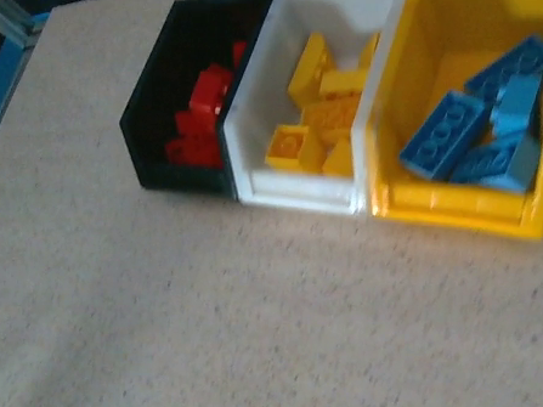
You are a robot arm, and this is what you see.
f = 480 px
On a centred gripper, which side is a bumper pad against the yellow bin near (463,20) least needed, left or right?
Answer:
Left
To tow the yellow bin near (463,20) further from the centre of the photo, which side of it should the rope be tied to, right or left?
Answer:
Right
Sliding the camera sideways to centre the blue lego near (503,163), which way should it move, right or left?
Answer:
Right
